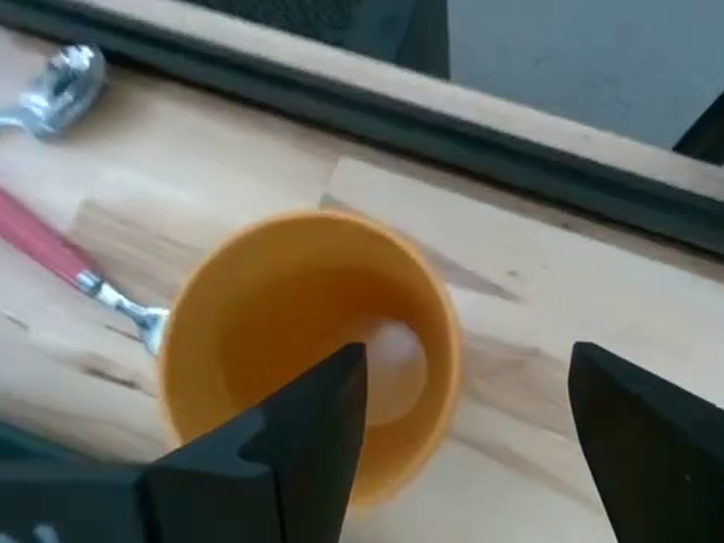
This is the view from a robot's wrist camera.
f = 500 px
Tool tip moves 30 centimeters along its heading. Still short of the spoon @ column 61, row 94 afterwards?
(A) No
(B) Yes
A
Figure out whether the spoon @ column 61, row 94 lies left or right of the hand.
(A) right
(B) left
B
